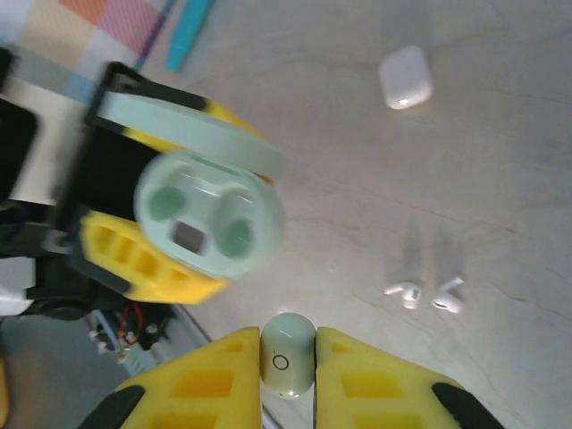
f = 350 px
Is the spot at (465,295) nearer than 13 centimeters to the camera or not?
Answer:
no
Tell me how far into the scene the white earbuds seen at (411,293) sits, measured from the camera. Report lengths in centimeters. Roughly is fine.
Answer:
31 centimeters
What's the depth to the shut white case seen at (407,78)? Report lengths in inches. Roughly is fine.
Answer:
13 inches
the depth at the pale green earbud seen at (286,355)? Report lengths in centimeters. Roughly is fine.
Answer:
8 centimeters
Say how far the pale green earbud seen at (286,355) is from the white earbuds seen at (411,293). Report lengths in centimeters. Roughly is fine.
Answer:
25 centimeters
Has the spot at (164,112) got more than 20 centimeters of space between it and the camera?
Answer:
no
